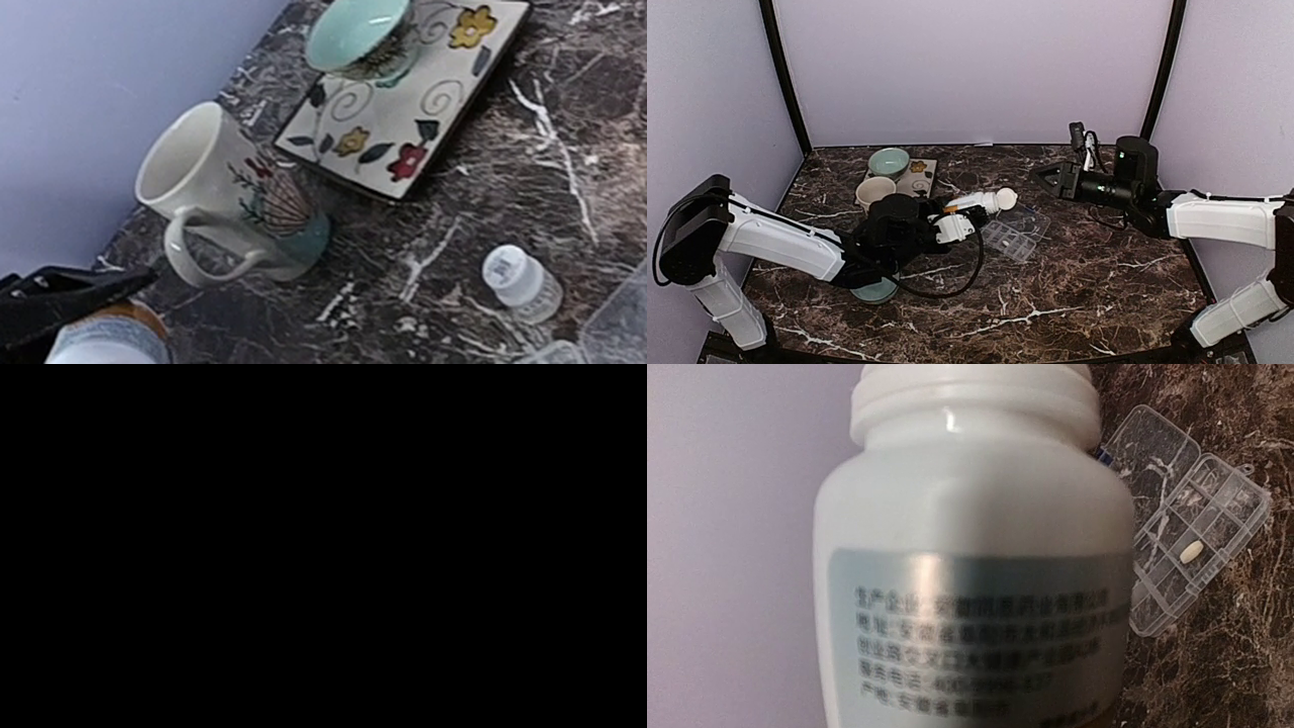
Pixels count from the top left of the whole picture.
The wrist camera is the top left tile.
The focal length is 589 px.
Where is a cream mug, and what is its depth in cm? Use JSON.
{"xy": [219, 193], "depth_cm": 40.3}
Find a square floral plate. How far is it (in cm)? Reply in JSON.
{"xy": [407, 99], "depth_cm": 49.9}
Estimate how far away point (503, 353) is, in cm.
30.4
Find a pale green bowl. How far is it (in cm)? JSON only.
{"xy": [359, 19], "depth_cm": 55.2}
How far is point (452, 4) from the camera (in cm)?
52.9
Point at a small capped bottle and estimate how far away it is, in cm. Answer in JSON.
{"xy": [517, 280], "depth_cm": 27.6}
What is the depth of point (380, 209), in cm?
45.4
